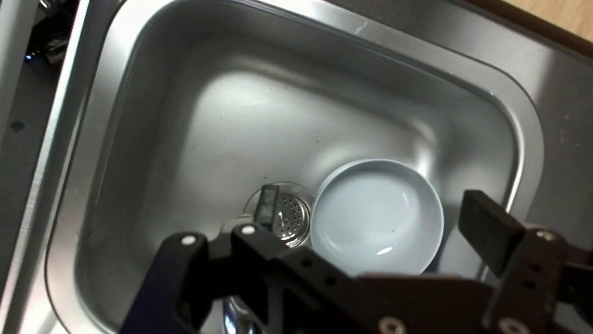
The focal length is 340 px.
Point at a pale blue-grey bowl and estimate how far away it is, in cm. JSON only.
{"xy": [375, 218], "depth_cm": 50.8}
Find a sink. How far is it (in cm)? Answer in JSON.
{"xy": [384, 39], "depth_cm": 33.3}
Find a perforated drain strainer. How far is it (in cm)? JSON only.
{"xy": [291, 215], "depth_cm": 49.0}
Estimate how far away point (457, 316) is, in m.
0.083
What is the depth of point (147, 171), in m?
0.434
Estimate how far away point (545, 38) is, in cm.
37.9
